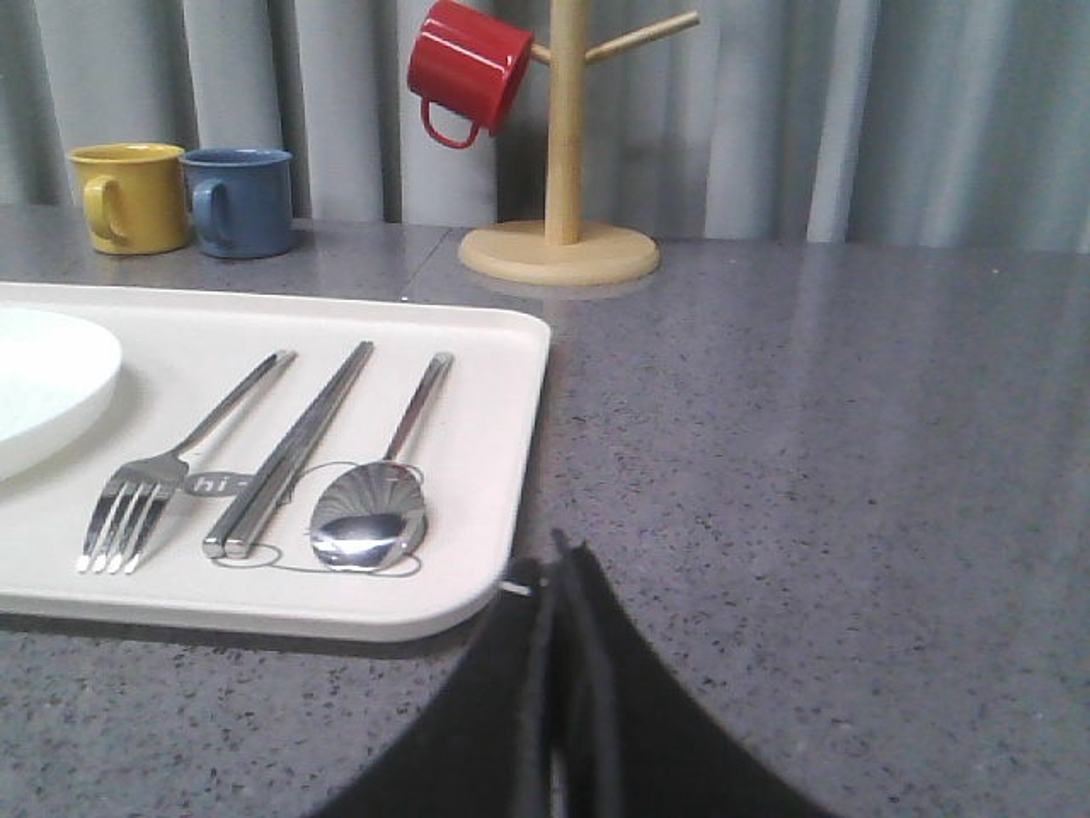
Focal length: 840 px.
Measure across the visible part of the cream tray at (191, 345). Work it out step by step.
Physical size ≈ 18.3 cm
Edges: (60, 452), (522, 480)
Size in pixels = √((522 - 60)² + (480 - 452)²) = 463 px
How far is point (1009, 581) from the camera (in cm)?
27.6
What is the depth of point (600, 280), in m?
0.57
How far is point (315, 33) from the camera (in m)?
0.66
